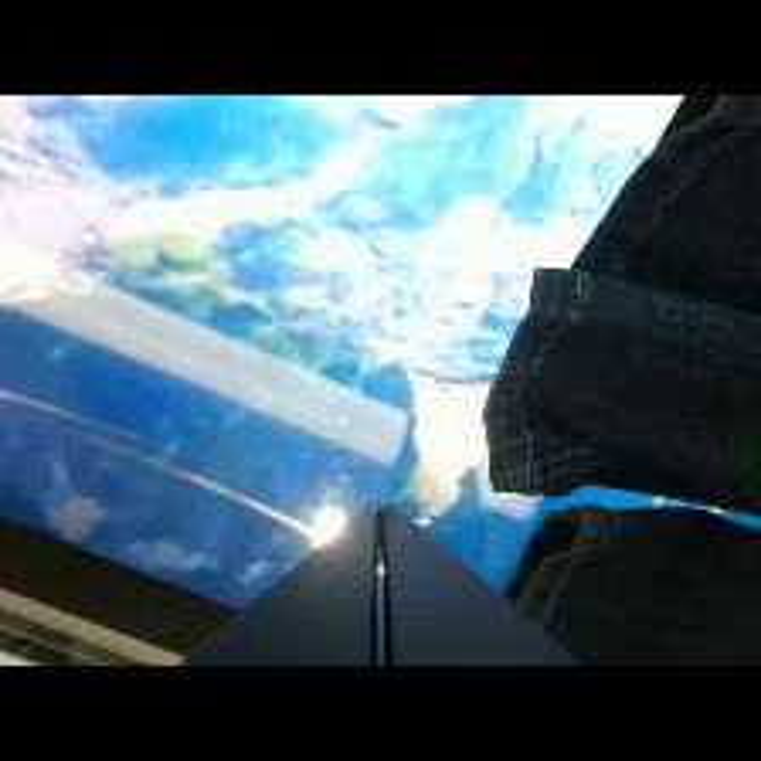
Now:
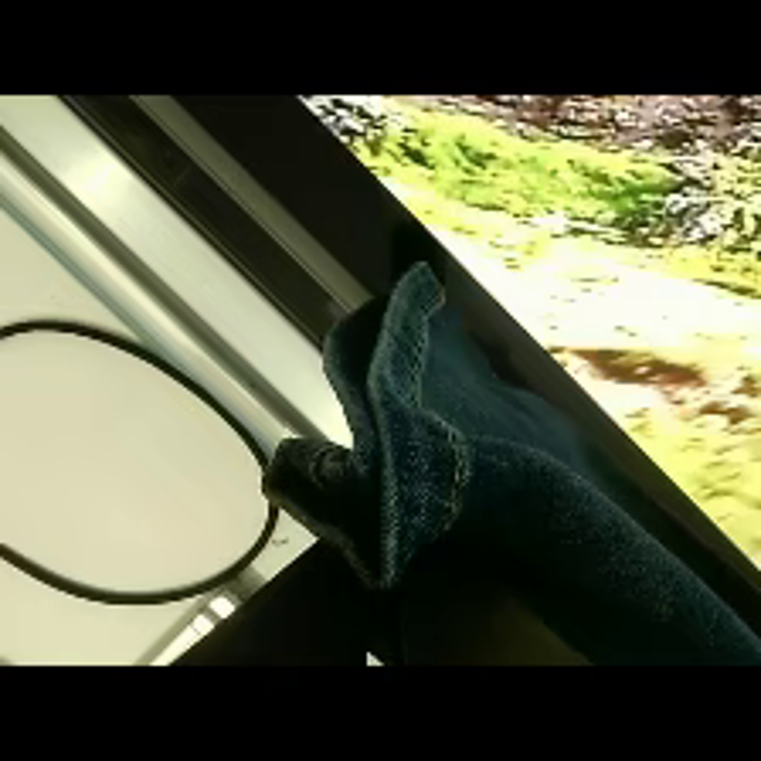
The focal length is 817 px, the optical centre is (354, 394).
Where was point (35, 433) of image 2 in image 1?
out of view
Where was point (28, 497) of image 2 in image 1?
out of view
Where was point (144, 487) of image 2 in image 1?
out of view
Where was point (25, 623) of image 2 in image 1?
out of view
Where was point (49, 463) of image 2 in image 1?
out of view
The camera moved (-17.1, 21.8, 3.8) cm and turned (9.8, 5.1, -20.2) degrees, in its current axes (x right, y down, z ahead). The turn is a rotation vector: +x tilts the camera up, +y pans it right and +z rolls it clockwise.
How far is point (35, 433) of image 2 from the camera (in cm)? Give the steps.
Same point in image 1: out of view, so can't triangulate
Depth by eye ≈ 36.4 cm
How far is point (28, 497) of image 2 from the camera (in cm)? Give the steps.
Same point in image 1: out of view, so can't triangulate
Depth by eye ≈ 36.9 cm
